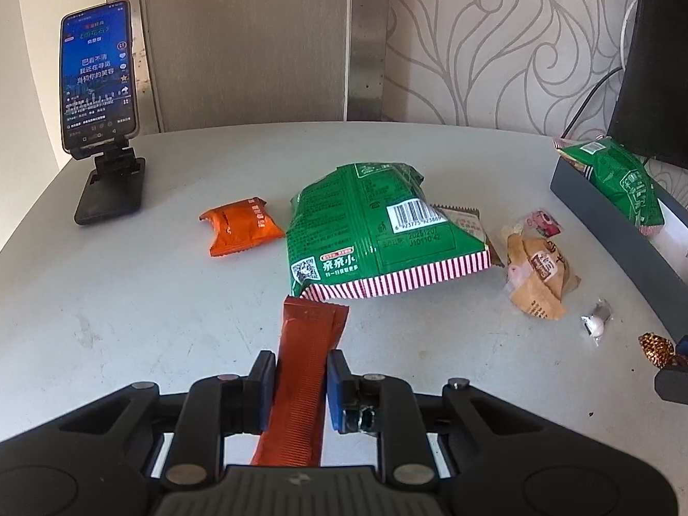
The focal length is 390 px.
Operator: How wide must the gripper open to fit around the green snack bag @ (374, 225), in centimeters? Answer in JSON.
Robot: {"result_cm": 9.8}
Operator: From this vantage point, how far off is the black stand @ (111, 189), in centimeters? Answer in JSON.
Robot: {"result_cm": 34.0}
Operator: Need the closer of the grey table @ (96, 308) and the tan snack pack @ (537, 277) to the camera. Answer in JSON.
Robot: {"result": "tan snack pack"}
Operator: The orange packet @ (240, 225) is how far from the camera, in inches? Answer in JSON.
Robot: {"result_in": 10.6}
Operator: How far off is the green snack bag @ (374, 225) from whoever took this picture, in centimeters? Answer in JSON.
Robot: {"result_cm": 20.7}
